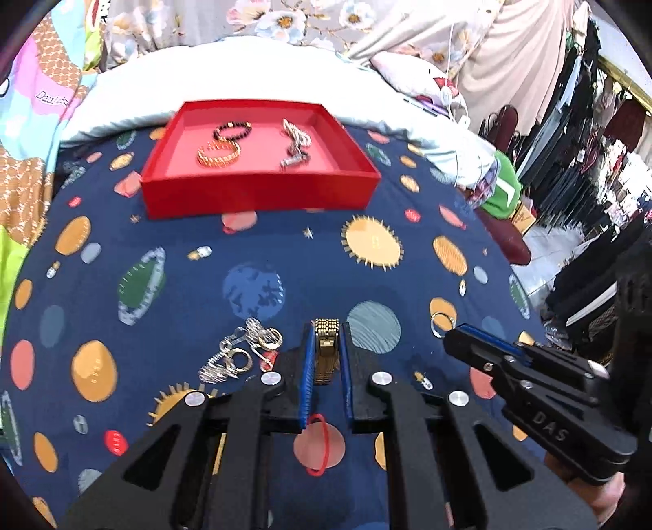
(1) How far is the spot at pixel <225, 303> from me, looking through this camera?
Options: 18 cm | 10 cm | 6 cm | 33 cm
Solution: 18 cm
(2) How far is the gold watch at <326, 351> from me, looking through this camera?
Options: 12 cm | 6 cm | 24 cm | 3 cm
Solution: 12 cm
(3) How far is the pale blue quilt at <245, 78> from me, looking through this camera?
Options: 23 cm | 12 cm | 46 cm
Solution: 46 cm
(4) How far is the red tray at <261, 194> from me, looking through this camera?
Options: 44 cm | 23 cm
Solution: 23 cm
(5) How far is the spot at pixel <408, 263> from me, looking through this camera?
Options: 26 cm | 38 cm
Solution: 26 cm
